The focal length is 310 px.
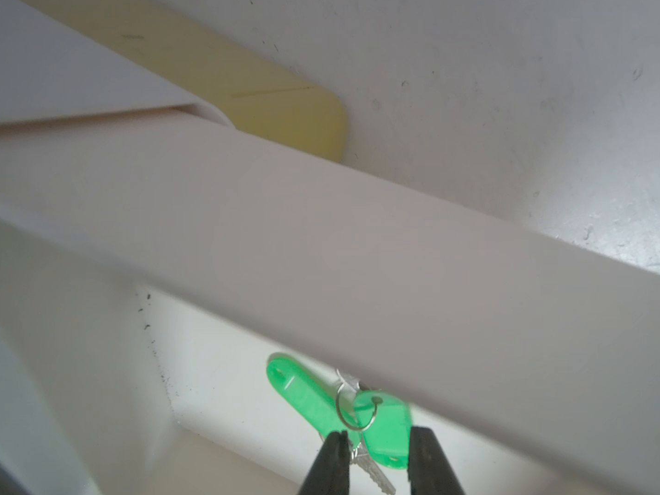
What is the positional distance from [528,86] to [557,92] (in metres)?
0.011

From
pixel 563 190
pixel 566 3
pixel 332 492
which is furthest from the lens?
pixel 563 190

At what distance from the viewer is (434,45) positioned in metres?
0.129

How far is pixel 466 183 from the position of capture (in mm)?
146

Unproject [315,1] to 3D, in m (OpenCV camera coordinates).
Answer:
(-0.006, -0.101, 0.140)

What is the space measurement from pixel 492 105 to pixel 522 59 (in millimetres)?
17

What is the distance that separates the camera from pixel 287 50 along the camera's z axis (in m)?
0.154

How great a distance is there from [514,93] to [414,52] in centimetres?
4.4

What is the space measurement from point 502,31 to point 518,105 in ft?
0.087

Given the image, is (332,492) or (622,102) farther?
(622,102)

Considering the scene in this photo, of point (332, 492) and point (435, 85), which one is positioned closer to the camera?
point (332, 492)

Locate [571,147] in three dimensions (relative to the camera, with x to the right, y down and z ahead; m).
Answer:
(0.099, -0.038, 0.124)

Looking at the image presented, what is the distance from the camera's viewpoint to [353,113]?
154mm

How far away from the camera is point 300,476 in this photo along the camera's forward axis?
0.733 ft

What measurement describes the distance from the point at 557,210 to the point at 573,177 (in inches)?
0.56

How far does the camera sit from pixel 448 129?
0.140m

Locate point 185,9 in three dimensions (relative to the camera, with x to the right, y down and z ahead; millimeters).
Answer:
(-73, -113, 166)

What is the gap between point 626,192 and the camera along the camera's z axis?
0.401ft

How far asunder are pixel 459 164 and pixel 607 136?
0.055m

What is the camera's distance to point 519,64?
12.0 centimetres

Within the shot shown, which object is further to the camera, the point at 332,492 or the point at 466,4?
the point at 466,4

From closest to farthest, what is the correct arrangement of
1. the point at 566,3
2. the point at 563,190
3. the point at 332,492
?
the point at 332,492
the point at 566,3
the point at 563,190

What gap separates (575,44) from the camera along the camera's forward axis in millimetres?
111
